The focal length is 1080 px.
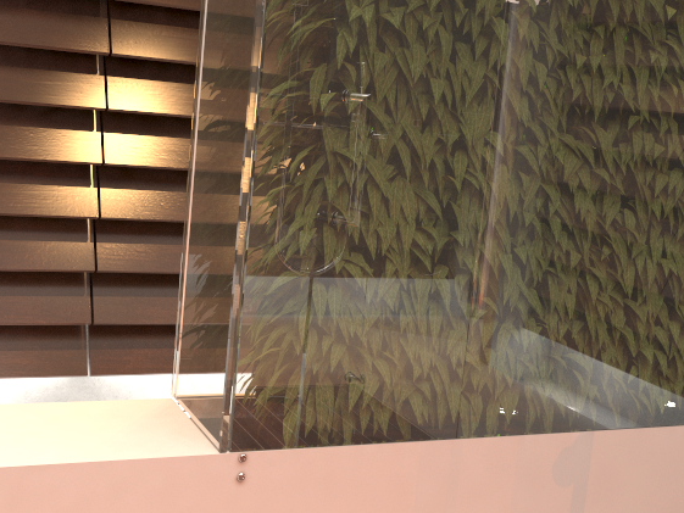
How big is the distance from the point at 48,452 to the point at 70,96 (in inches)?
79.4

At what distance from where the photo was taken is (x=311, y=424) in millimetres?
2082

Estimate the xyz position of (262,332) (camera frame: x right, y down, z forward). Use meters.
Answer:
(-0.15, 0.14, 2.01)

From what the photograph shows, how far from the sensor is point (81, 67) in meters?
3.77

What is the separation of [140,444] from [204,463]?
0.42 feet

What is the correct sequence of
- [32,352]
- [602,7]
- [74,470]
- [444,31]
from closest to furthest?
[74,470]
[444,31]
[602,7]
[32,352]

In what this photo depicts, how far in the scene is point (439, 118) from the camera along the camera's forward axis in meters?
2.07

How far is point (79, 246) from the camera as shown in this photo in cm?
385

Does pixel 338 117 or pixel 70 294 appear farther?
pixel 70 294

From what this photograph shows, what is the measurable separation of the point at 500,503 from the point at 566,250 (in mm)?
557

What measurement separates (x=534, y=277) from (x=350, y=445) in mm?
512

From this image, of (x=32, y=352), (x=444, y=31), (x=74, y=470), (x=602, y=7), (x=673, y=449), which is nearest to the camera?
(x=74, y=470)

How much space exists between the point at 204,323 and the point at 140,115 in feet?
6.38

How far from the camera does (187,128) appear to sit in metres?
3.96

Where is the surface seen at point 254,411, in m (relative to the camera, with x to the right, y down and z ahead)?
(-0.16, 0.29, 2.03)

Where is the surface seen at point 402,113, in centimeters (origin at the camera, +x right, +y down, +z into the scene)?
(12, -27, 204)

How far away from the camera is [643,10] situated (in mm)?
2215

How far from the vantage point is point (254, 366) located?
6.60 ft

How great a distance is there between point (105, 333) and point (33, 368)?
0.28 meters

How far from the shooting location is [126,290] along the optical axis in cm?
396

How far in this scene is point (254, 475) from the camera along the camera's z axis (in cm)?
206

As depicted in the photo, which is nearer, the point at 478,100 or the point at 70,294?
the point at 478,100

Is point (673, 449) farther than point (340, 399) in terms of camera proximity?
Yes
